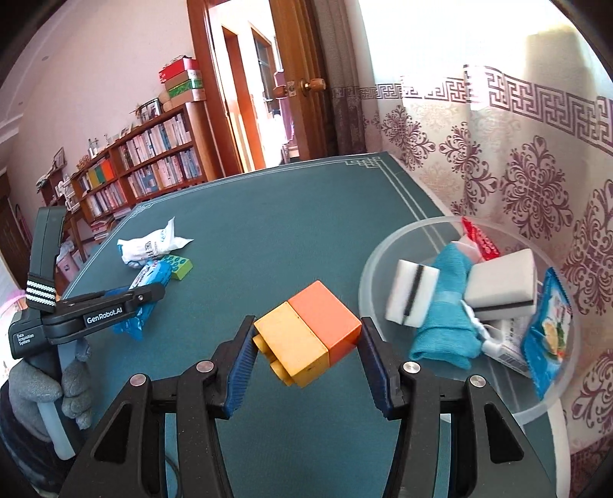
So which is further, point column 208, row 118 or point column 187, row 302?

point column 208, row 118

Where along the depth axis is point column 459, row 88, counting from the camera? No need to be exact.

about 11 in

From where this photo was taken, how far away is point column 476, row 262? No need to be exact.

about 7 in

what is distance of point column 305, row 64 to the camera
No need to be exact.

about 25 in

